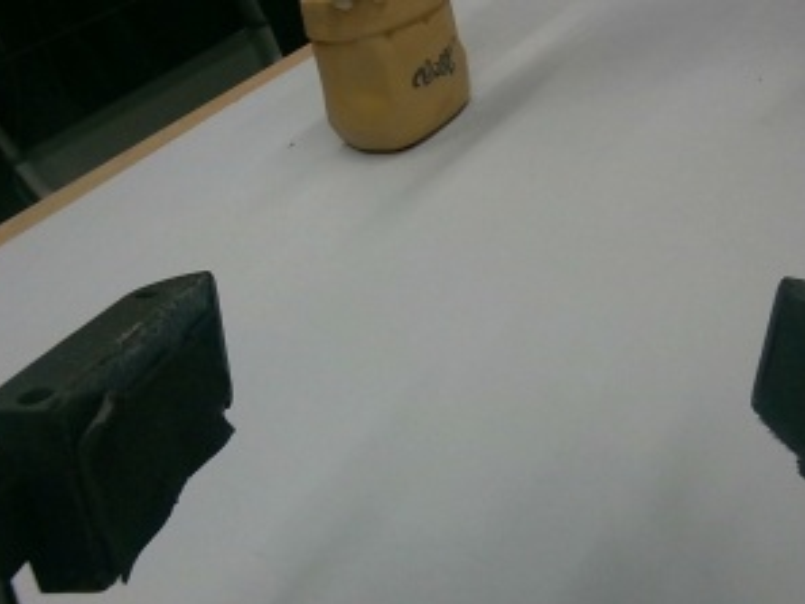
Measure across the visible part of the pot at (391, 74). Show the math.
Physical span ≈ 7.9 cm
Opposite edges: (321, 82), (464, 53)
Span in the image = sqrt((464 - 321)^2 + (82 - 53)^2) = 146 px
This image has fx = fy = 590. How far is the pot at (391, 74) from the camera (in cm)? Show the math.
Distance from the camera = focal length * physical span / span in the image = 590 * 7.9 / 146 = 31.9 cm
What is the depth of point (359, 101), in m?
0.305
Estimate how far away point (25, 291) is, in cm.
31.3
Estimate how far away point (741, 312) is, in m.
0.185
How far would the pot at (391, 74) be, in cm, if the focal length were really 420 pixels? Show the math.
Distance from the camera = focal length * physical span / span in the image = 420 * 7.9 / 146 = 22.7 cm
